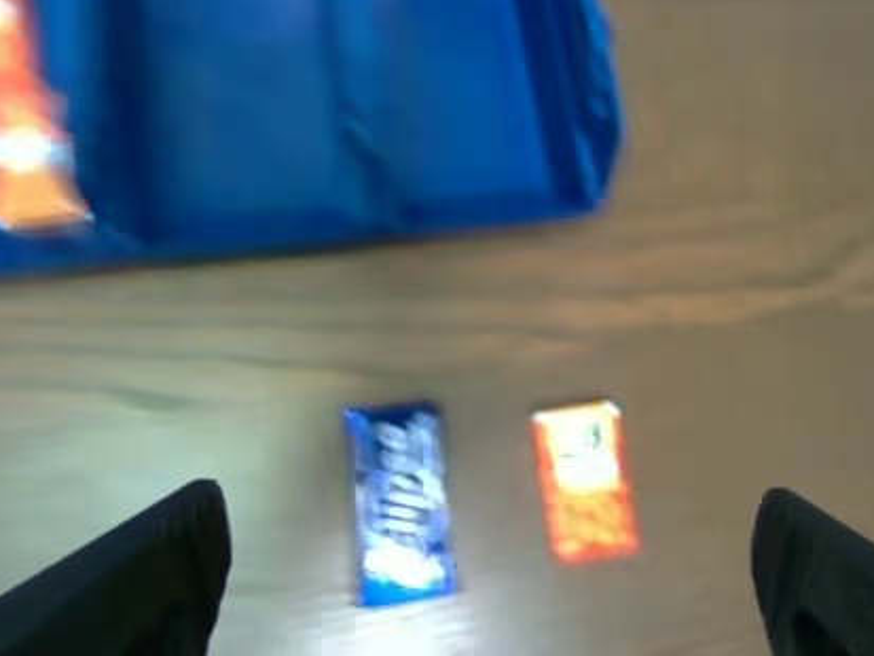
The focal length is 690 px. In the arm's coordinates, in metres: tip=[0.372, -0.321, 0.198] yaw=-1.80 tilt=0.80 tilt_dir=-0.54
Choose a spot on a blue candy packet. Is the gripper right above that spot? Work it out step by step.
Blue candy packet: pixel (401, 500)
Where the gripper would land: (366, 494)
Error right in the image ≈ 0.014 m
Error up in the image ≈ -0.002 m
Image right, in the arm's axes = (cos(yaw), sin(yaw)) = (cos(-1.80), sin(-1.80)) = (-0.227, -0.974)
Image up, in the arm's axes = (-sin(yaw), cos(yaw)) = (0.974, -0.227)
Move = error right × image right + error up × image up = 0.014 × (-0.227, -0.974) + (-0.002) × (0.974, -0.227) = (-0.005, -0.013) m
New position = tip + move = (0.372, -0.321) + (-0.005, -0.013) = (0.367, -0.334) m
Length of the move = √((-0.005)² + (-0.013)²) = 0.014 m
Lined up (within 0.02 m)? 0.014 < 0.02, so yes
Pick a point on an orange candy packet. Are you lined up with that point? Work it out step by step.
Orange candy packet: pixel (580, 481)
Where the gripper would land: (366, 494)
Error right in the image ≈ 0.089 m
Error up in the image ≈ 0.007 m
Image right, in the arm's axes = (cos(yaw), sin(yaw)) = (cos(-1.80), sin(-1.80)) = (-0.227, -0.974)
Image up, in the arm's axes = (-sin(yaw), cos(yaw)) = (0.974, -0.227)
Move = error right × image right + error up × image up = 0.089 × (-0.227, -0.974) + 0.007 × (0.974, -0.227) = (-0.013, -0.088) m
New position = tip + move = (0.372, -0.321) + (-0.013, -0.088) = (0.359, -0.409) m
Length of the move = √((-0.013)² + (-0.088)²) = 0.089 m
Lined up (within 0.02 m)? 0.089 ≥ 0.02, so no
